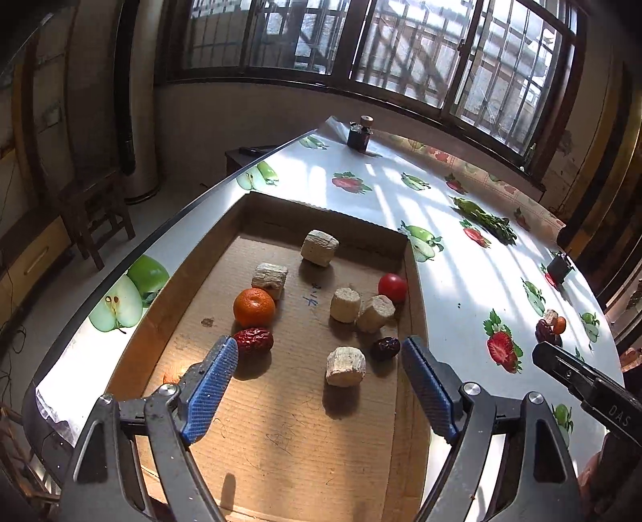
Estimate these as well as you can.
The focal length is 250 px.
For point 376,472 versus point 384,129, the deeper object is point 384,129.
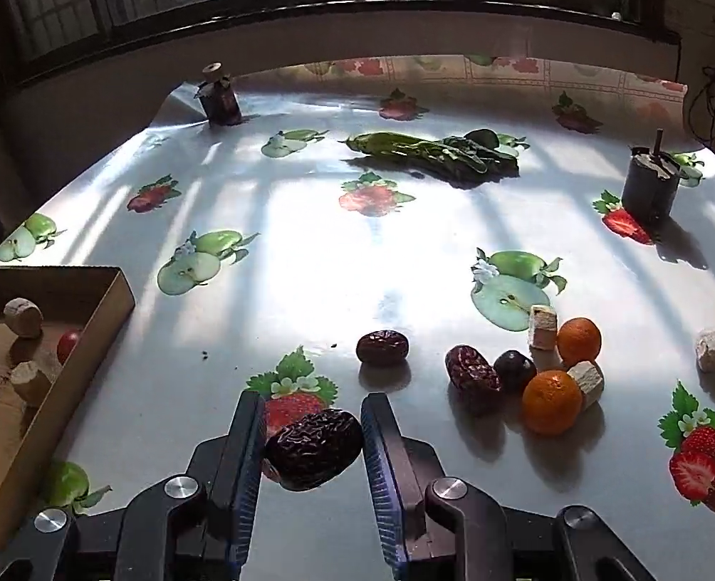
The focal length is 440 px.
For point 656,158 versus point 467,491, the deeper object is point 656,158.
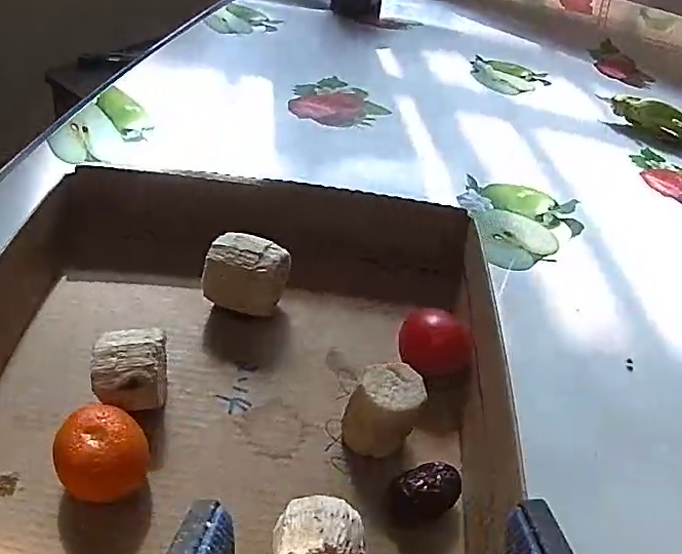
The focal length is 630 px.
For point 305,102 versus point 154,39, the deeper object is point 154,39.
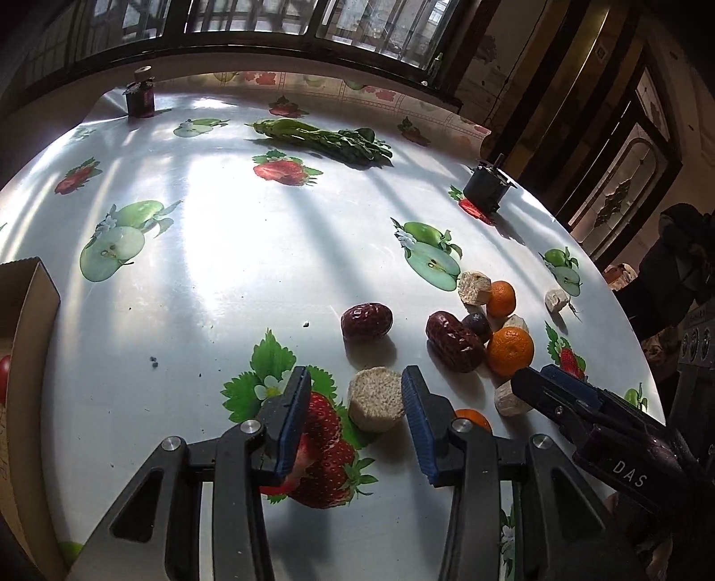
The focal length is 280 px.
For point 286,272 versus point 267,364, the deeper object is point 286,272.
